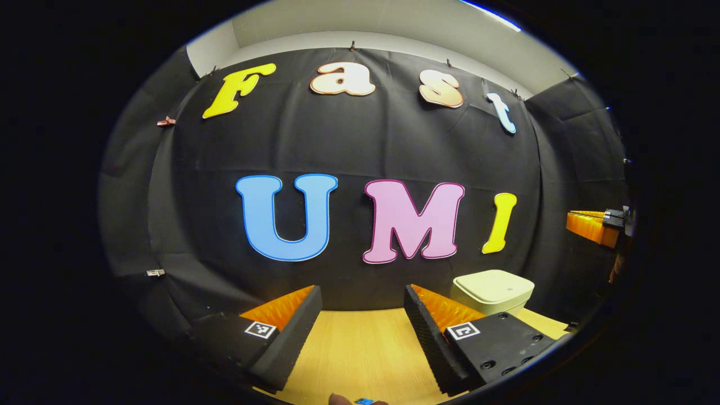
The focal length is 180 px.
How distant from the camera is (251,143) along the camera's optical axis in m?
0.474

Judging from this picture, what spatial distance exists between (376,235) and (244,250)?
446 mm

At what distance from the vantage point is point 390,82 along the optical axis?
53.6 cm

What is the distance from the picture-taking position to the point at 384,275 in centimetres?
57.1

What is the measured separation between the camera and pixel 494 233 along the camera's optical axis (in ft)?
1.907

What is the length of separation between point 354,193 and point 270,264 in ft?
1.264

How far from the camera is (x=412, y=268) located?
0.575 m

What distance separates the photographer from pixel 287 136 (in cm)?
49.4

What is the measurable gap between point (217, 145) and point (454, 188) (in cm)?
87.6

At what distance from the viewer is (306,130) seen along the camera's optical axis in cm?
50.6

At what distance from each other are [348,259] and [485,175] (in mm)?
616

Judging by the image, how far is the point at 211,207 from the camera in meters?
0.469

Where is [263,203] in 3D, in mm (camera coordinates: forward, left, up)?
(490, 300, 13)

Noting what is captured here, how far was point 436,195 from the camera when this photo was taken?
1.839 feet

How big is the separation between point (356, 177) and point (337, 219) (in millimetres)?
154

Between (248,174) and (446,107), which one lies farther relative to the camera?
(446,107)

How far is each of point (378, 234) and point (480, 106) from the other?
2.645 ft

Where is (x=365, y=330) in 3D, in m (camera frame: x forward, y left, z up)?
(0.499, -0.012, -0.494)

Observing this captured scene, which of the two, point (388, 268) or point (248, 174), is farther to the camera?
point (388, 268)

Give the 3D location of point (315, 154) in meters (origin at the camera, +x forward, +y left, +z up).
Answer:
(0.511, 0.142, 0.184)
